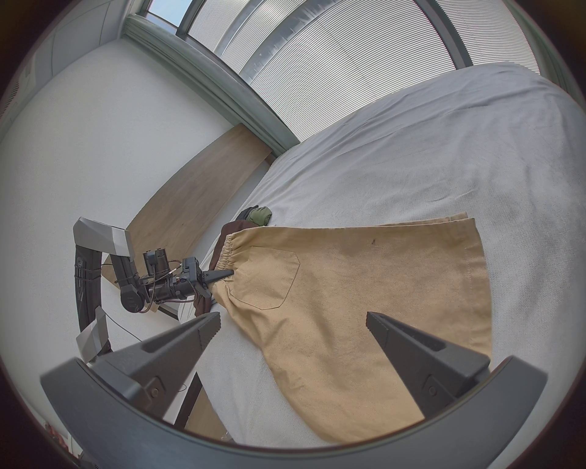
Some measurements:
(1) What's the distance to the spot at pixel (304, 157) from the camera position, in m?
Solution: 0.791 meters
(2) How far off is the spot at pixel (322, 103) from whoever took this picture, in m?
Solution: 0.952 meters
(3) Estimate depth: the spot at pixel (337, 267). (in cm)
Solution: 22.8 centimeters
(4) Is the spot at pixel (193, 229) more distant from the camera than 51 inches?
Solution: No
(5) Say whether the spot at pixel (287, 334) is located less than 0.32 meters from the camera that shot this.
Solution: Yes
